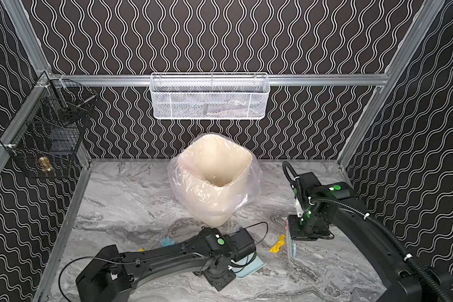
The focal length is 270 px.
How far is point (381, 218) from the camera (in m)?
0.979
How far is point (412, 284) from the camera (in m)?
0.418
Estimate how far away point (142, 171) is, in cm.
120.1
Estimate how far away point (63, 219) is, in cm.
108.9
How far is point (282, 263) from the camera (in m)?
0.927
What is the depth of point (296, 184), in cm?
68.8
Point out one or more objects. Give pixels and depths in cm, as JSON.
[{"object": "white wire mesh basket", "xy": [203, 96], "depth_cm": 104.4}, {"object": "black wire basket", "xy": [47, 137], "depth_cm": 94.1}]
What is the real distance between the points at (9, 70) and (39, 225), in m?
0.486
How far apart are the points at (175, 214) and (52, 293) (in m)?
0.484
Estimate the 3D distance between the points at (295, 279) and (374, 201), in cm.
45.9
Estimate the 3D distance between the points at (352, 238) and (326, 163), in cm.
78.4
